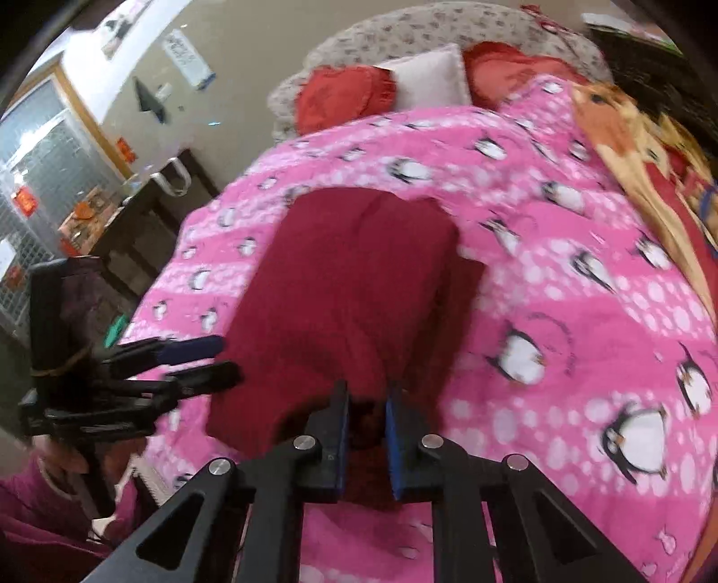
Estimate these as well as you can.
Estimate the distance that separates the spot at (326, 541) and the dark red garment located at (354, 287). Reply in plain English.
The distance is about 17.3 cm.

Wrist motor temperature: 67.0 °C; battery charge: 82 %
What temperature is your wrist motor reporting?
67.0 °C

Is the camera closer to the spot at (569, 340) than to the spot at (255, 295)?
Yes

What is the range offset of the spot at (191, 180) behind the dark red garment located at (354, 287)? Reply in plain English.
137.2 cm more distance.

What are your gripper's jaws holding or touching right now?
My gripper's jaws appear to be gripping the near edge of the dark red fabric.

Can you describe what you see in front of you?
I see a dark red piece of fabric on a bed with a pink penguin-patterned cover, with cushions at the far end and a second gripper held by a person on the left.

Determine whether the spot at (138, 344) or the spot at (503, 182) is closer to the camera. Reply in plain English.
The spot at (138, 344) is closer.

